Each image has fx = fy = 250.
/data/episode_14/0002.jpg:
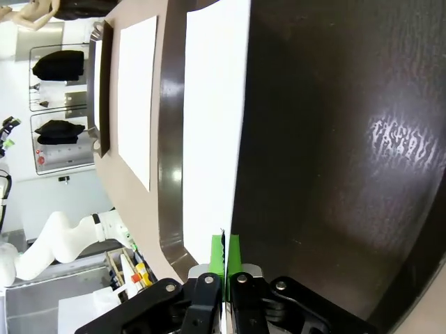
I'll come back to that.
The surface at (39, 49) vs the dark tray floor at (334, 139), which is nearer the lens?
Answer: The dark tray floor at (334, 139).
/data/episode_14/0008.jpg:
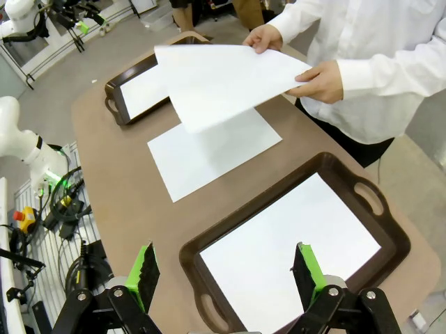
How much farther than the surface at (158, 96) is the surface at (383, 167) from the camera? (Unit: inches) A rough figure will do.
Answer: 25 inches.
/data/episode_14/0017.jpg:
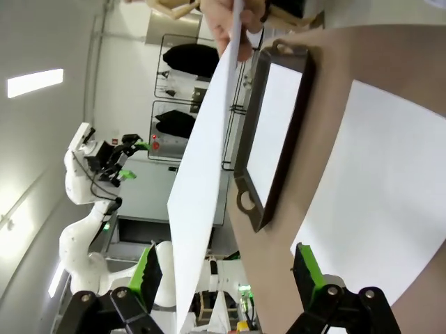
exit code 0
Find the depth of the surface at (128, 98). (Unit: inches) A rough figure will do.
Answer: 154 inches.
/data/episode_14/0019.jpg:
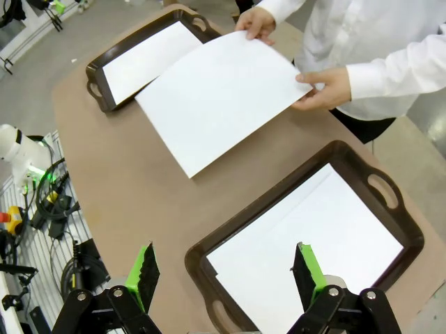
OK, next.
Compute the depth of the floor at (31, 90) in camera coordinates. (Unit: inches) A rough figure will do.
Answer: 90 inches.
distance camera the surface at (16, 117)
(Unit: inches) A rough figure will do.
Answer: 85 inches.
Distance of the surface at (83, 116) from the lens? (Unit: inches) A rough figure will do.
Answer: 26 inches.
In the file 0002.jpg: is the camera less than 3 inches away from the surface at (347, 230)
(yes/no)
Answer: No.
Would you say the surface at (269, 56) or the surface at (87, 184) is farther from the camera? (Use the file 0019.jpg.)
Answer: The surface at (87, 184).
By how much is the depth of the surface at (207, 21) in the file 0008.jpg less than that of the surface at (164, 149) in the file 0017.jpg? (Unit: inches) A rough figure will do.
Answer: 69 inches.
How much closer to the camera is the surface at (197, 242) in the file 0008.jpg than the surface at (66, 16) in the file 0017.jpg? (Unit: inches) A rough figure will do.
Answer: 73 inches.
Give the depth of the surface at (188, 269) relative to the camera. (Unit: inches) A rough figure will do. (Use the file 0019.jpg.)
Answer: 17 inches.
